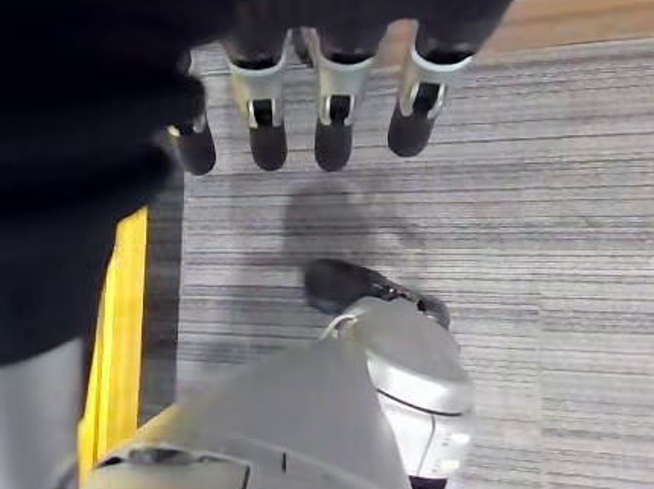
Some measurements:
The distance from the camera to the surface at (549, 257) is 61.9 cm.
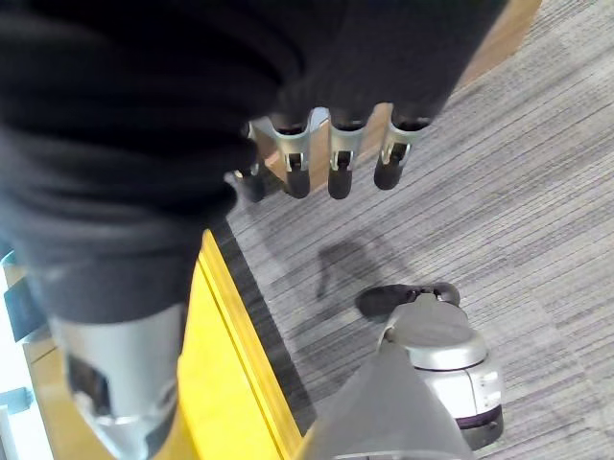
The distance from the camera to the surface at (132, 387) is 7.0 cm.
